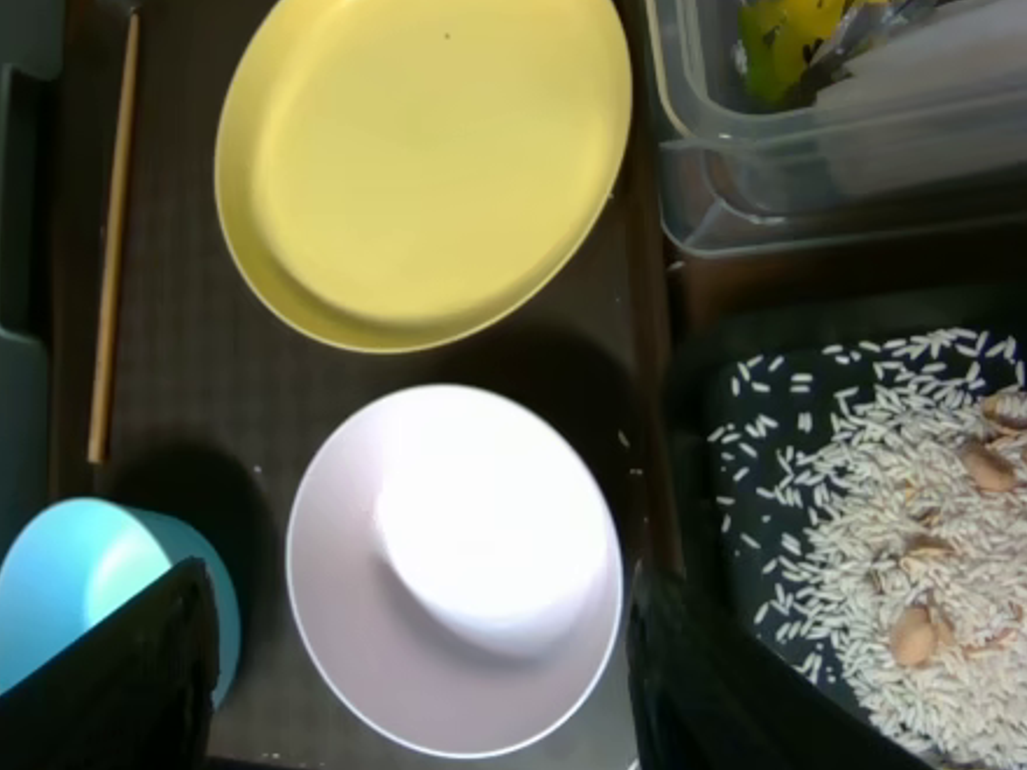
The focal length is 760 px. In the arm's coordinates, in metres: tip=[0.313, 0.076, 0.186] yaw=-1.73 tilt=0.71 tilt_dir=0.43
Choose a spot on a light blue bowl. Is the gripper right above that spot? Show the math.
Light blue bowl: pixel (96, 549)
Where the gripper would land: (653, 522)
Error right in the image ≈ -0.251 m
Error up in the image ≈ -0.023 m
Image right, in the arm's axes = (cos(yaw), sin(yaw)) = (cos(-1.73), sin(-1.73)) = (-0.159, -0.987)
Image up, in the arm's axes = (-sin(yaw), cos(yaw)) = (0.987, -0.159)
Move = error right × image right + error up × image up = -0.251 × (-0.159, -0.987) + (-0.023) × (0.987, -0.159) = (0.017, 0.251) m
New position = tip + move = (0.313, 0.076) + (0.017, 0.251) = (0.330, 0.327) m
Length of the move = √(0.017² + 0.251²) = 0.252 m
Lined up (within 0.02 m)? 0.252 ≥ 0.02, so no
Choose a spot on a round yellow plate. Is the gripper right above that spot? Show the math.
Round yellow plate: pixel (428, 108)
Where the gripper would land: (653, 522)
Error right in the image ≈ -0.086 m
Error up in the image ≈ 0.169 m
Image right, in the arm's axes = (cos(yaw), sin(yaw)) = (cos(-1.73), sin(-1.73)) = (-0.159, -0.987)
Image up, in the arm's axes = (-sin(yaw), cos(yaw)) = (0.987, -0.159)
Move = error right × image right + error up × image up = -0.086 × (-0.159, -0.987) + 0.169 × (0.987, -0.159) = (0.180, 0.058) m
New position = tip + move = (0.313, 0.076) + (0.180, 0.058) = (0.493, 0.134) m
Length of the move = √(0.180² + 0.058²) = 0.189 m
Lined up (within 0.02 m)? 0.189 ≥ 0.02, so no
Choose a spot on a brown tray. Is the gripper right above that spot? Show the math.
Brown tray: pixel (236, 390)
Where the gripper would land: (653, 522)
Error right in the image ≈ -0.183 m
Error up in the image ≈ 0.052 m
Image right, in the arm's axes = (cos(yaw), sin(yaw)) = (cos(-1.73), sin(-1.73)) = (-0.159, -0.987)
Image up, in the arm's axes = (-sin(yaw), cos(yaw)) = (0.987, -0.159)
Move = error right × image right + error up × image up = -0.183 × (-0.159, -0.987) + 0.052 × (0.987, -0.159) = (0.080, 0.172) m
New position = tip + move = (0.313, 0.076) + (0.080, 0.172) = (0.393, 0.248) m
Length of the move = √(0.080² + 0.172²) = 0.190 m
Lined up (within 0.02 m)? 0.190 ≥ 0.02, so no
